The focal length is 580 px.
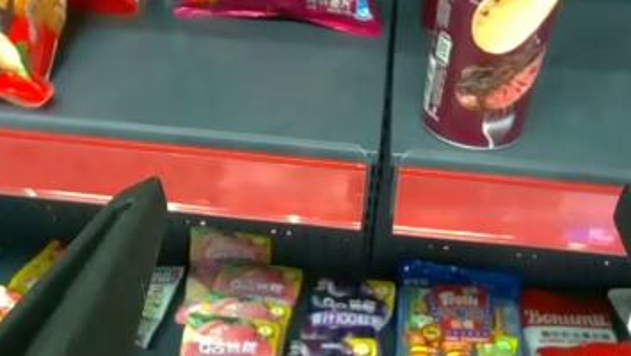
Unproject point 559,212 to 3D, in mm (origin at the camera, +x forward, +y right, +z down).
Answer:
(321, 140, 20)

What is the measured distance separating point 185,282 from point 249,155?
47.7 centimetres

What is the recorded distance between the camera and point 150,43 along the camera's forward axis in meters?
0.448

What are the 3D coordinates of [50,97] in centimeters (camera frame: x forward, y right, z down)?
(37.1, -16.2, -4.8)

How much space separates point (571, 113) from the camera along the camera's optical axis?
14.79 inches

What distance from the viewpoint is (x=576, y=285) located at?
767 millimetres

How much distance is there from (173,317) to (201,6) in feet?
1.334

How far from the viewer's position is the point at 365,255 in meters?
0.777

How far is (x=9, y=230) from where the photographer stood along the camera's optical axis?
32.61 inches

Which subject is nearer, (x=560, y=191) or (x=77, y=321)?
(x=77, y=321)

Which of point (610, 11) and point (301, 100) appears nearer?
point (301, 100)

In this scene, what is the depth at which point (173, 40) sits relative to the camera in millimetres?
455

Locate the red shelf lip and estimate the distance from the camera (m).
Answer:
[228, 191], 0.343 m

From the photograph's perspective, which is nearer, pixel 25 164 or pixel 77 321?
pixel 77 321

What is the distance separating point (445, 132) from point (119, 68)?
0.744 ft

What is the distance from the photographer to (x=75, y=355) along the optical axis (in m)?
0.084

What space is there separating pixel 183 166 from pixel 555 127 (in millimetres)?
230

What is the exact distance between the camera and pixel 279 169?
33.5 cm
